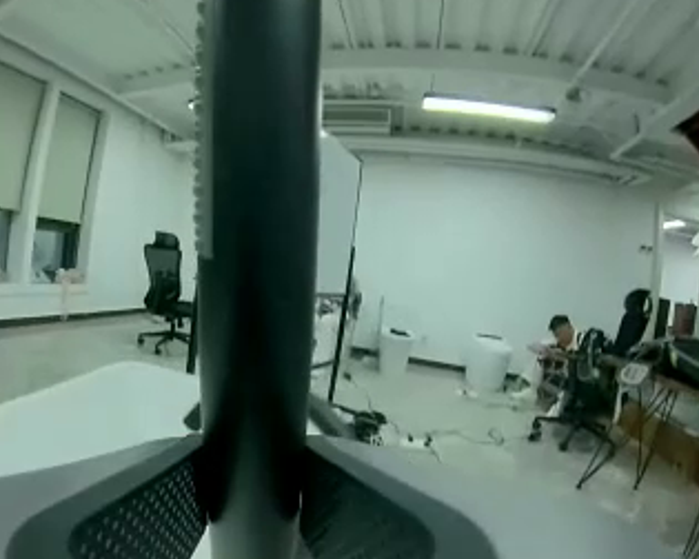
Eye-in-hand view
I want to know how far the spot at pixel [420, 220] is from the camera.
3961 millimeters
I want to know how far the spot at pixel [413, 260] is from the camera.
3968 millimeters
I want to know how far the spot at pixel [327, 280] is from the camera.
1875 millimeters
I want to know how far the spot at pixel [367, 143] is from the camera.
3716 millimeters
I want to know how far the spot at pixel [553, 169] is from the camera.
3763 millimeters
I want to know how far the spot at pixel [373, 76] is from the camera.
2947 millimeters
